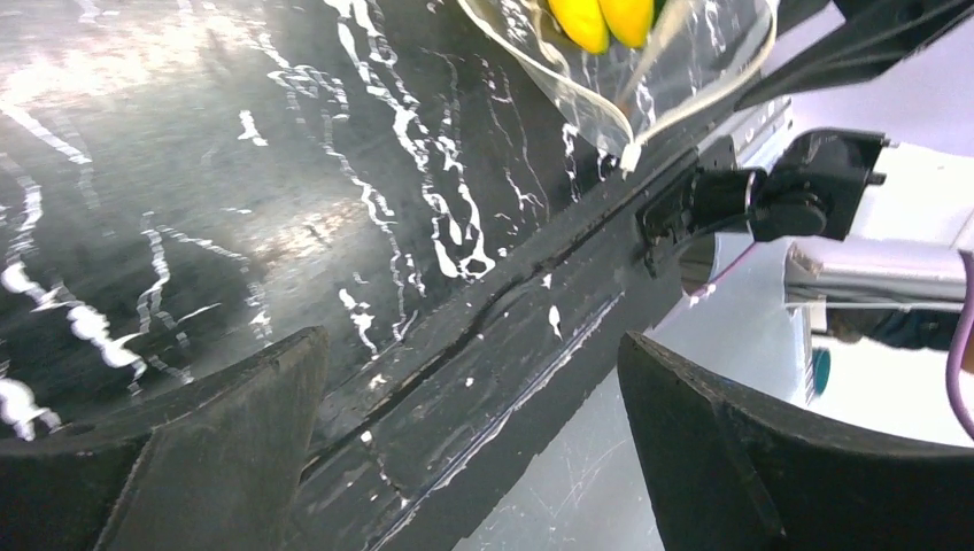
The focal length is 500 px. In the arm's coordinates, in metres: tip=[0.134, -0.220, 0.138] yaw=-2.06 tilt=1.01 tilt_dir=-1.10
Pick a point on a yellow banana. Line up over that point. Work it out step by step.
Yellow banana: pixel (579, 23)
Where the gripper would land: (296, 295)
Offset right in the image: about 0.183 m
Offset up in the image: about 0.168 m
Image right, in the arm's axes = (cos(yaw), sin(yaw)) = (cos(-2.06), sin(-2.06)) = (-0.470, -0.883)
Image up, in the arm's axes = (-sin(yaw), cos(yaw)) = (0.883, -0.470)
Move = offset right * image right + offset up * image up = 0.183 * (-0.470, -0.883) + 0.168 * (0.883, -0.470) = (0.062, -0.241) m
Goal = tip + move = (0.134, -0.220) + (0.062, -0.241) = (0.196, -0.461) m
Length of the move = sqrt(0.062^2 + (-0.241)^2) = 0.249 m
Lined up already (within 0.02 m)? 0.249 >= 0.02, so no
